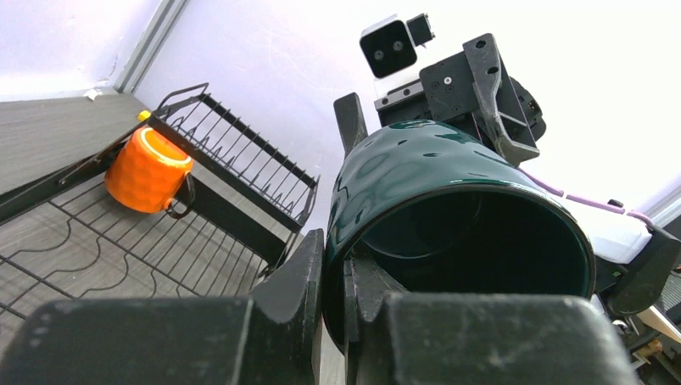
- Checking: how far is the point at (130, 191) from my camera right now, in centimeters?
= 47
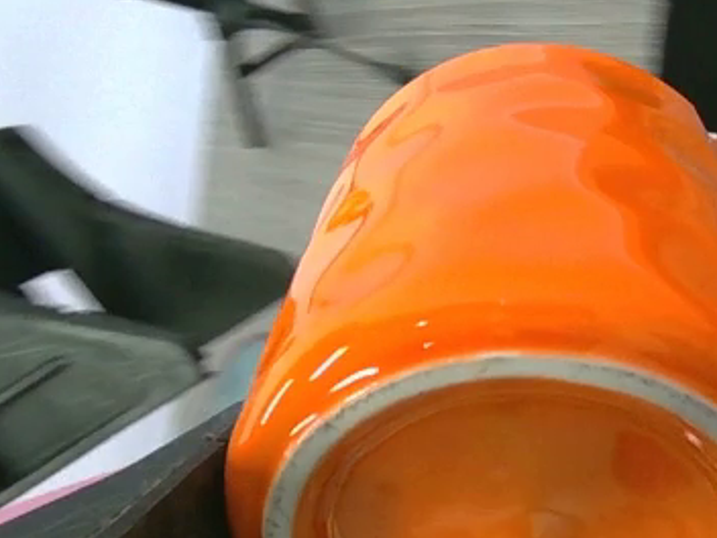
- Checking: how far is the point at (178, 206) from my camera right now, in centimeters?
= 79
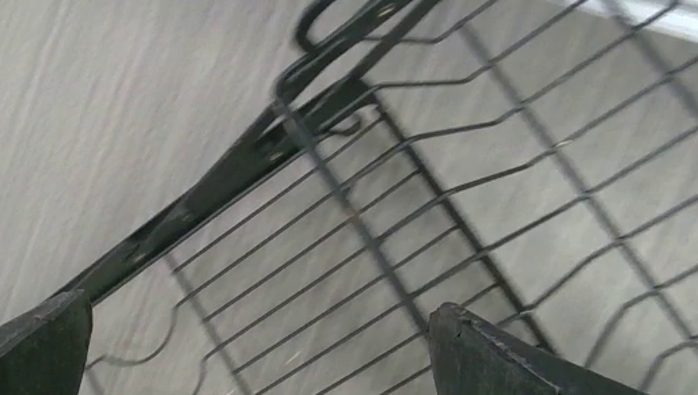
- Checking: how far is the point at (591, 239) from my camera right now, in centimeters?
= 32
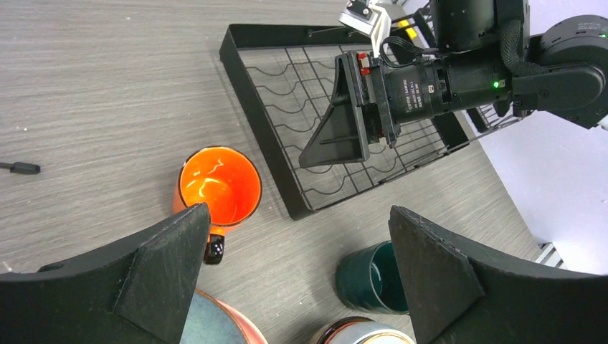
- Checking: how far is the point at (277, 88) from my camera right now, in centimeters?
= 52
